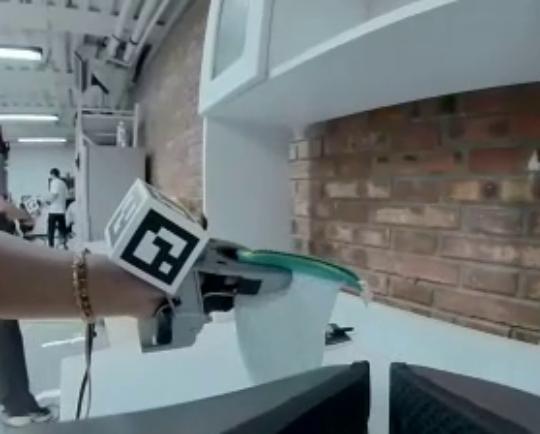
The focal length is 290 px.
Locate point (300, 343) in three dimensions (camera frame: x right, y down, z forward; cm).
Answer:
(3.1, 15.5, 34.6)

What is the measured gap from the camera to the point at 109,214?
8.472ft

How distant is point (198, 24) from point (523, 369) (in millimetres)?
2279

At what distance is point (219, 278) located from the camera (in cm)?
31.4

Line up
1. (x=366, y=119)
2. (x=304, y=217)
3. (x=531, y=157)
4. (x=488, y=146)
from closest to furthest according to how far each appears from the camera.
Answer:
(x=531, y=157) → (x=488, y=146) → (x=366, y=119) → (x=304, y=217)

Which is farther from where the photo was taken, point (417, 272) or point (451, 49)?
point (417, 272)

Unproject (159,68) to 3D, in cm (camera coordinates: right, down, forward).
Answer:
(-105.6, -130.2, 262.4)

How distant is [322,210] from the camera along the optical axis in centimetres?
82.9

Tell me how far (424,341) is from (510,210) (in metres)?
0.299

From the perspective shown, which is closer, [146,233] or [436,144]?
[146,233]

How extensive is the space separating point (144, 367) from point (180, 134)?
165.8cm

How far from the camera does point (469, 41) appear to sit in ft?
0.826

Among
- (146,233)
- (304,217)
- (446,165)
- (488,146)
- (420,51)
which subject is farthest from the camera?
(304,217)

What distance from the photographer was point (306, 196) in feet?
2.905

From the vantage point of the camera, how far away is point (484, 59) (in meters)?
0.280

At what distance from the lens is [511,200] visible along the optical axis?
0.392 meters

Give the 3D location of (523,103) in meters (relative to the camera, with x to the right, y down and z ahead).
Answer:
(0.420, -0.211, 0.360)

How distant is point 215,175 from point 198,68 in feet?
4.226

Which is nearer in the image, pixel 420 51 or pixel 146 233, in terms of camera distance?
pixel 146 233

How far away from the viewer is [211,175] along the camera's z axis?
0.735m

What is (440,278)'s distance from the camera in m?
0.525

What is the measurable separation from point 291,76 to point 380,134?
0.298 m

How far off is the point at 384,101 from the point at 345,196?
11.35 inches
